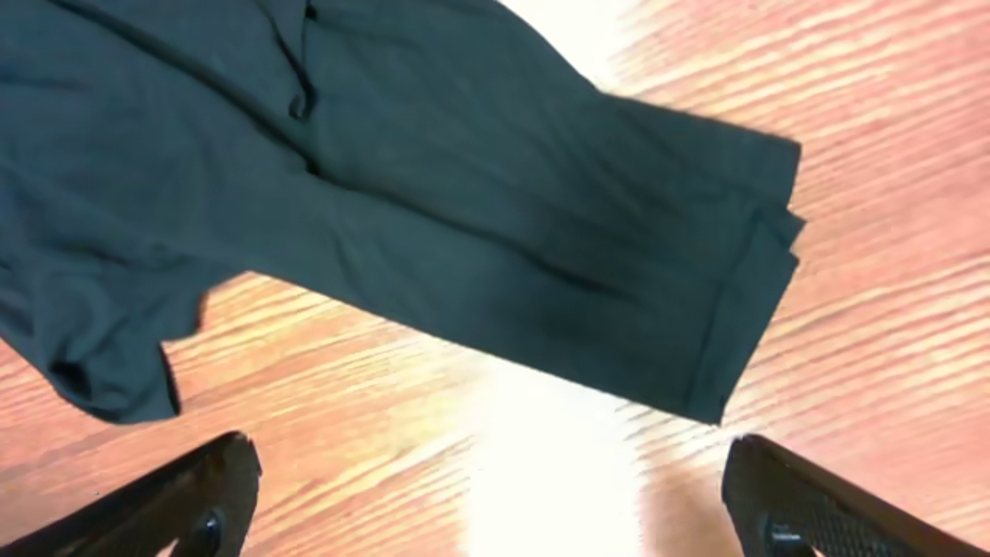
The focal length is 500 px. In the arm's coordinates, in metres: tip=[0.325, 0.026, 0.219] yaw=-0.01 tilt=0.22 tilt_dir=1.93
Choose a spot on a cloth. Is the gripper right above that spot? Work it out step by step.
Cloth: pixel (362, 147)
Going straight down, the gripper lands at: (521, 252)
Offset right in the image: about -0.101 m
Offset up in the image: about 0.064 m
Image right, in the arm's axes = (cos(yaw), sin(yaw)) = (cos(-0.01), sin(-0.01)) = (1.000, -0.010)
Image up, in the arm's axes = (-sin(yaw), cos(yaw)) = (0.010, 1.000)
Move = offset right * image right + offset up * image up = -0.101 * (1.000, -0.010) + 0.064 * (0.010, 1.000) = (-0.100, 0.065) m
New position = tip + move = (0.325, 0.026) + (-0.100, 0.065) = (0.225, 0.091) m
Length of the move = sqrt((-0.100)^2 + 0.065^2) = 0.119 m
Lined up (within 0.02 m)? 0.119 >= 0.02, so no
